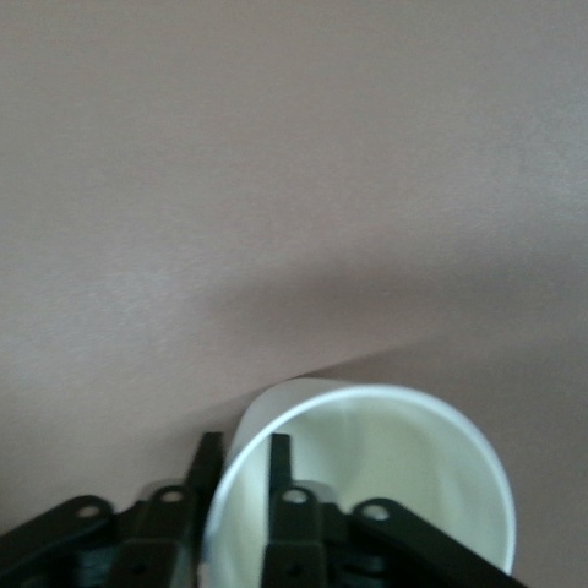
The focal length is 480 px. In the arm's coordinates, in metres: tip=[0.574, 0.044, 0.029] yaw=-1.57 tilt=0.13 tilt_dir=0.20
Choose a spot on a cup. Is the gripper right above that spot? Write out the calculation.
Cup: at (366, 440)
Going straight down, the gripper lands at: (249, 460)
Gap right in the image ≈ 0.047 m
Gap up in the image ≈ 0.006 m
Image right, in the arm's axes = (cos(yaw), sin(yaw)) = (cos(-1.57), sin(-1.57)) = (0.001, -1.000)
Image up, in the arm's axes = (-sin(yaw), cos(yaw)) = (1.000, 0.001)
Move = gap right · image right + gap up · image up = 0.047 · (0.001, -1.000) + 0.006 · (1.000, 0.001) = (0.006, -0.047) m
Target = tip + move = (0.574, 0.044) + (0.006, -0.047) = (0.580, -0.003) m
Length of the move = √(0.006² + (-0.047)²) = 0.047 m
Lined up (within 0.02 m)? 0.047 ≥ 0.02, so no
